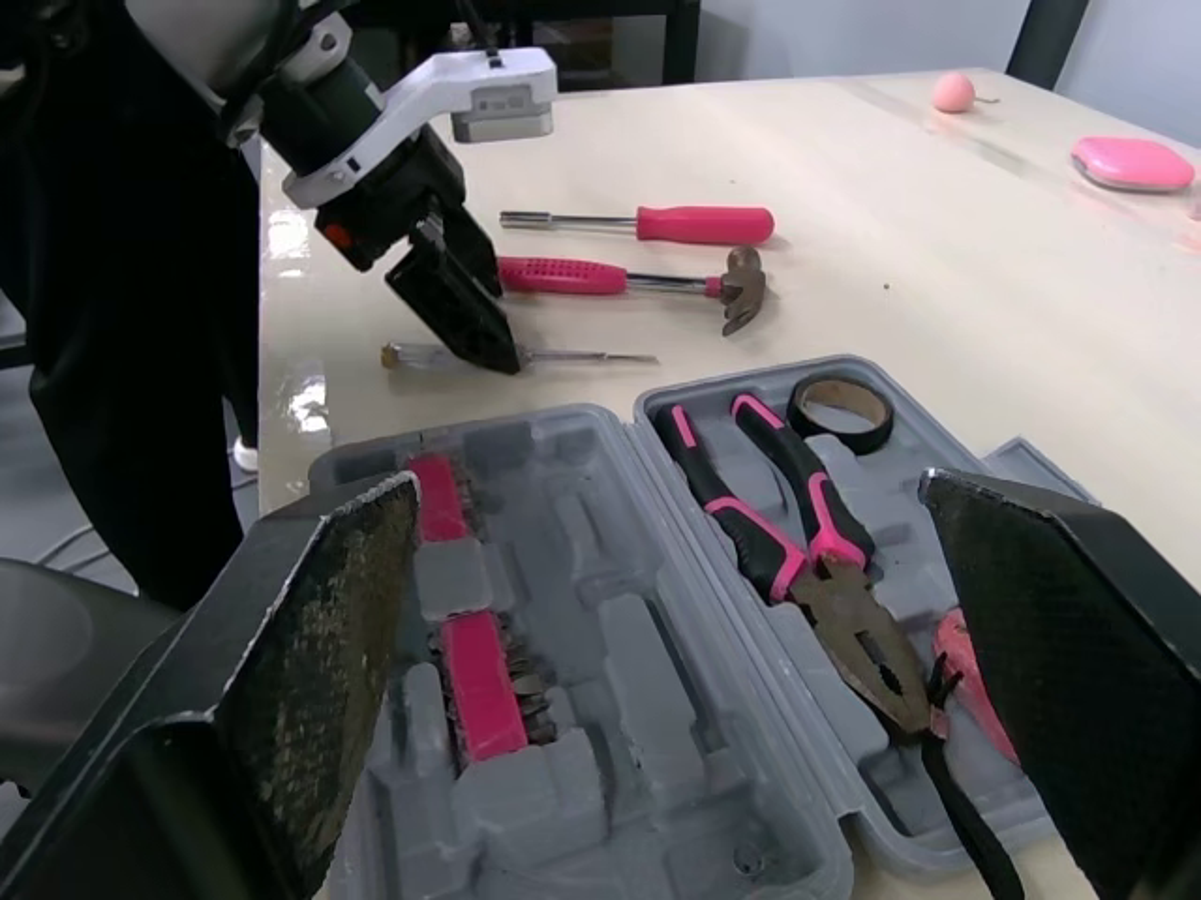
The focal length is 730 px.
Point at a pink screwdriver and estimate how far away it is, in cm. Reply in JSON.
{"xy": [682, 224], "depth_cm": 45.4}
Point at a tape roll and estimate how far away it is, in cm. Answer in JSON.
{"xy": [839, 392], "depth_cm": 31.9}
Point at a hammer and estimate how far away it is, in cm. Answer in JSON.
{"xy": [740, 285], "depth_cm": 39.3}
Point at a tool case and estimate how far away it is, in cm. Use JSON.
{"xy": [706, 767], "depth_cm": 19.8}
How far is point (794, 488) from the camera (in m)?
0.274
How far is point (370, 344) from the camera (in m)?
0.366
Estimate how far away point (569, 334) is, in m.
0.376
